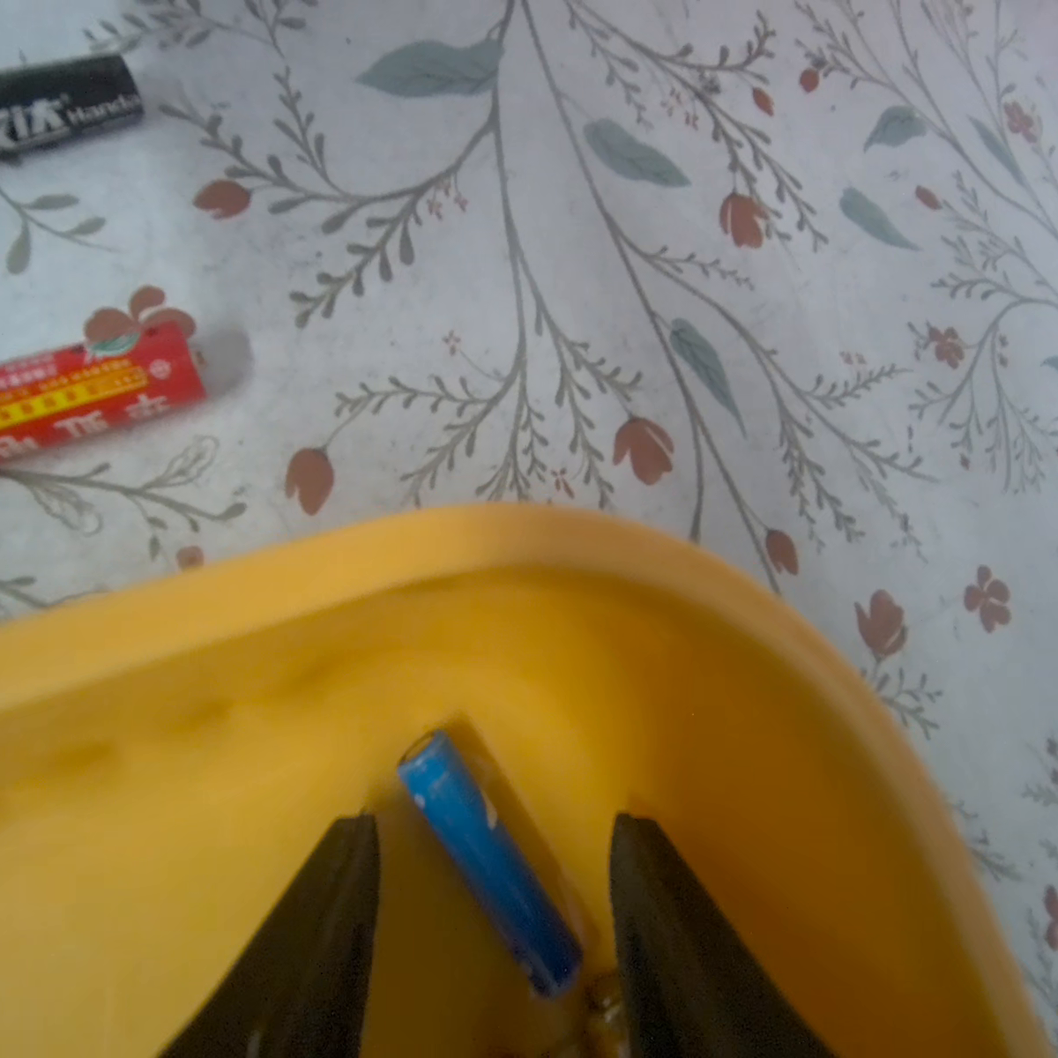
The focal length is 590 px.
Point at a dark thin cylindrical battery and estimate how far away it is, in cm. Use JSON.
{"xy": [26, 108], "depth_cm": 10.6}
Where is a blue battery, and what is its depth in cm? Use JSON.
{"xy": [443, 787], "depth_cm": 10.1}
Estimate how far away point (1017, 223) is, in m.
0.206
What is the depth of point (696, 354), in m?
0.153
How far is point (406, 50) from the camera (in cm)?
14.5
